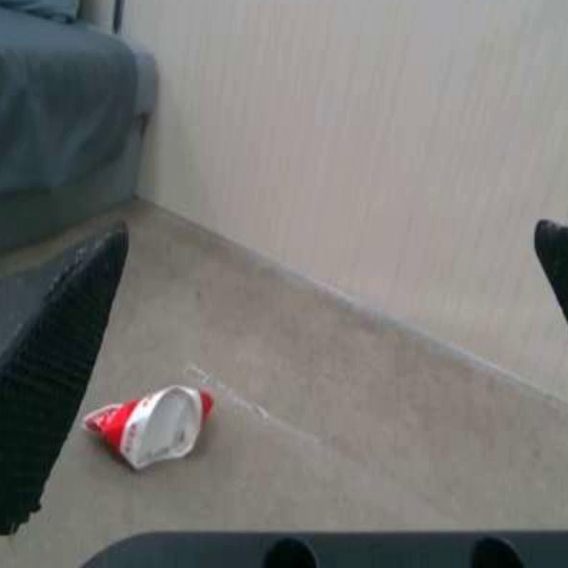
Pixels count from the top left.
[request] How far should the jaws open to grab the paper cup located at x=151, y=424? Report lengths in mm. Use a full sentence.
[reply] For the paper cup located at x=151, y=424, the width is 80 mm.
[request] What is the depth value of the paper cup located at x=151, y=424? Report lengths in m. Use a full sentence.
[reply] The paper cup located at x=151, y=424 sits 0.552 m from the camera.
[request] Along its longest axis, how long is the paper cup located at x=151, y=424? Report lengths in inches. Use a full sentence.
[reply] The physical length of the paper cup located at x=151, y=424 comes to roughly 5.3 in.
